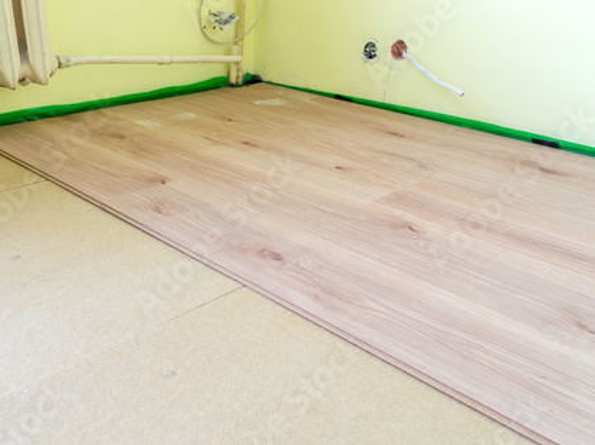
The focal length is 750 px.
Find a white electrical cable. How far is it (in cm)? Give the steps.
Position in the image: (433, 76)
Edges: (403, 54), (463, 96)
Size in the image = sqrt((463 - 403)^2 + (96 - 54)^2) = 73 px
Actual size: about 23.1 cm
Depth = focal length * actual size / size in the image = 750 * 23.1 / 73 = 237.3 cm
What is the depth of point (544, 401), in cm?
127.6
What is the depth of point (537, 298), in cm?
147.0
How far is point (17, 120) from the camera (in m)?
2.17
